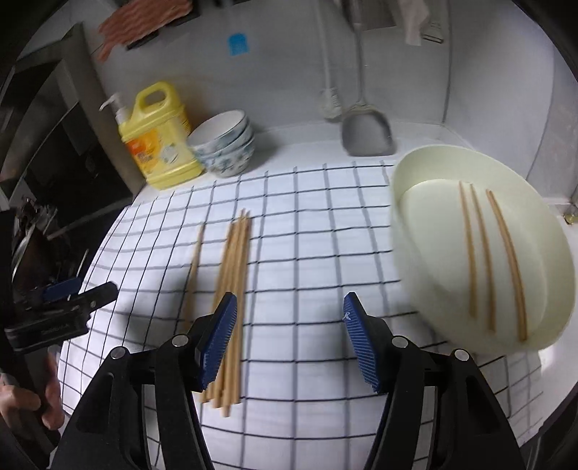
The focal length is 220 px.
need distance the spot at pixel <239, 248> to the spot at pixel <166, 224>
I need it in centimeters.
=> 16.3
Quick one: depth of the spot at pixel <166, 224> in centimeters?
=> 33.9
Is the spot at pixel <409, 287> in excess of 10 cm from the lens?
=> Yes
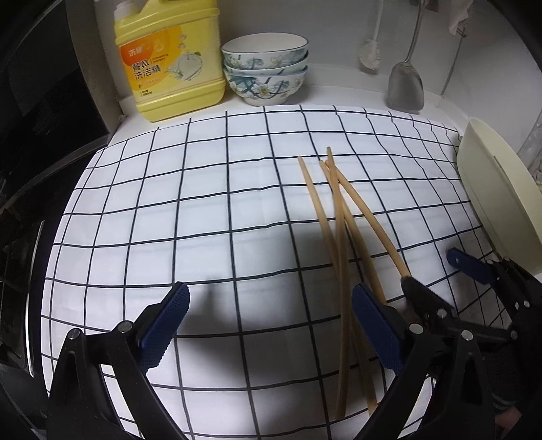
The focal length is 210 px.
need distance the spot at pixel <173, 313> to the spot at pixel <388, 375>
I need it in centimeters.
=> 14.7
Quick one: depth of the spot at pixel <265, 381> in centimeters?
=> 10.5
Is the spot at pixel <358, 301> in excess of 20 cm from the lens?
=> No
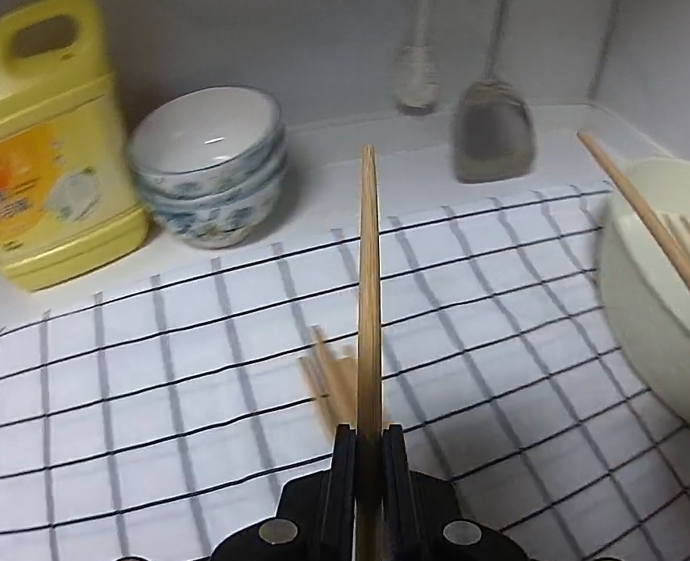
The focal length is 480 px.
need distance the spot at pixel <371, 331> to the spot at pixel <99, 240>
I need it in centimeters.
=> 28.7
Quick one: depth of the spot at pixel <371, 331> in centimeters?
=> 14.3
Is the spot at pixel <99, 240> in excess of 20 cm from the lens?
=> Yes
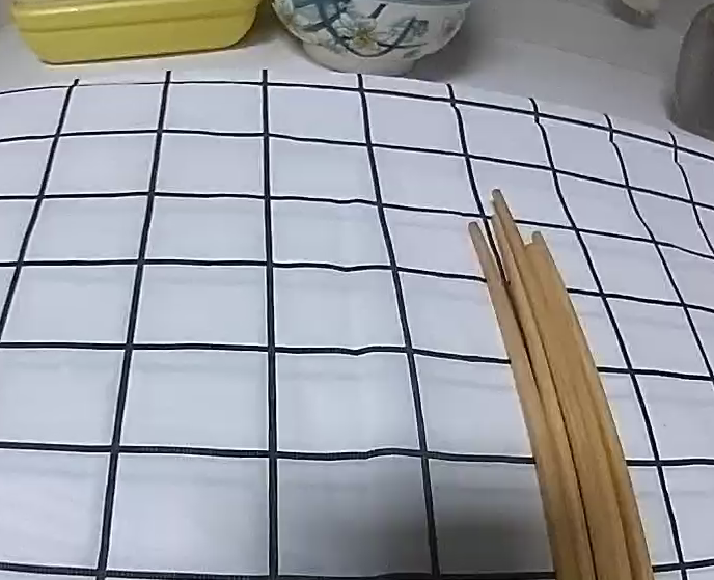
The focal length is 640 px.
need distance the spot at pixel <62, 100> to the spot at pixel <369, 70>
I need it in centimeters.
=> 16.0
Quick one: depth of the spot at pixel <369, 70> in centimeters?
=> 33.8
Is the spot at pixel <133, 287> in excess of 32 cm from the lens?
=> No
